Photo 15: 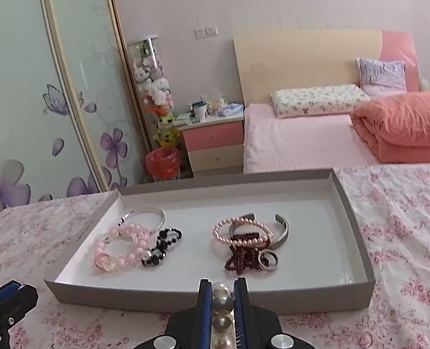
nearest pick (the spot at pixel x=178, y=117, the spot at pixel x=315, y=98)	The spot at pixel x=315, y=98
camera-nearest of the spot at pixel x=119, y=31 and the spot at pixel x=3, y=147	The spot at pixel x=3, y=147
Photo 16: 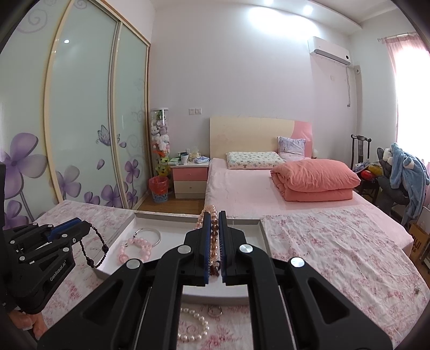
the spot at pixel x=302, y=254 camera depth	0.3 m
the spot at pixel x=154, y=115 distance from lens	2.0 m
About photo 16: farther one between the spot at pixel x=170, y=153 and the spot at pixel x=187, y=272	The spot at pixel x=170, y=153
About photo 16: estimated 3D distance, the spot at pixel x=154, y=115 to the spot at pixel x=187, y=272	2.3 m
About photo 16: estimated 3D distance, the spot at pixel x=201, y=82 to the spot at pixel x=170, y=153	1.1 m
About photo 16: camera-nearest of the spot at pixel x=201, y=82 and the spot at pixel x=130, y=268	The spot at pixel x=130, y=268
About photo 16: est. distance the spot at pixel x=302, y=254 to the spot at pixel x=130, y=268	0.3 m
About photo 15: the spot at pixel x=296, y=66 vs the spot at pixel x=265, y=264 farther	The spot at pixel x=296, y=66
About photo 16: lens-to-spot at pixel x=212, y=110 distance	2.1 m
